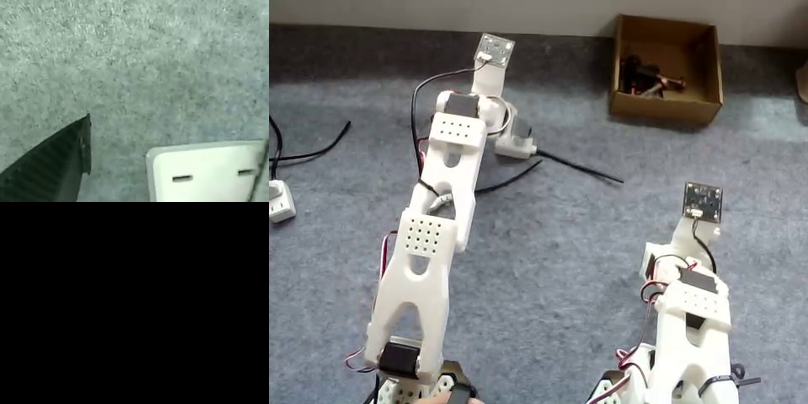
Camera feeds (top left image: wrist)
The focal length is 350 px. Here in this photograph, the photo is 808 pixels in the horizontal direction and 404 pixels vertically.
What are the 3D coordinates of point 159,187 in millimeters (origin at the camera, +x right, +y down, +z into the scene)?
(8, 28, 119)

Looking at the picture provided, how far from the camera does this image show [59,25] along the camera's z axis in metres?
0.141

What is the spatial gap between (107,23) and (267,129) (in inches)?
2.95

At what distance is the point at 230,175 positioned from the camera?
12.0 cm

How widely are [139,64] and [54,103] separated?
0.038 metres

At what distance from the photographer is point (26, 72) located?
0.465 feet

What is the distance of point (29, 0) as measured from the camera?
14.1 cm

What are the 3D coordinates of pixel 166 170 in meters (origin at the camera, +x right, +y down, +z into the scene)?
(0.010, 0.023, 0.119)

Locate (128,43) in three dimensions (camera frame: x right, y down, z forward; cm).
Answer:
(-0.2, -2.3, 14.1)

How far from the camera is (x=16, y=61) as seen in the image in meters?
0.142

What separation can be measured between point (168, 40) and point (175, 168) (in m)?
0.052

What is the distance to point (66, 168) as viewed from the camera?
10.7 cm

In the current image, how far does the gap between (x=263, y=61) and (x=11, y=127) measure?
103mm

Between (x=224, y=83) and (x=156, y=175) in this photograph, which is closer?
(x=156, y=175)

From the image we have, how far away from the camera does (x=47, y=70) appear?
0.464 ft

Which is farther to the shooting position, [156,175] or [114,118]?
[114,118]

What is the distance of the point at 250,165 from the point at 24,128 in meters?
0.086

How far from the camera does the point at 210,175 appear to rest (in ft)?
0.392

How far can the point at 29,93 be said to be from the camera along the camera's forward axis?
0.142 meters

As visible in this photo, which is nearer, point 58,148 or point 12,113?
point 58,148

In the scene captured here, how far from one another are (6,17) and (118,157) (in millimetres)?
74
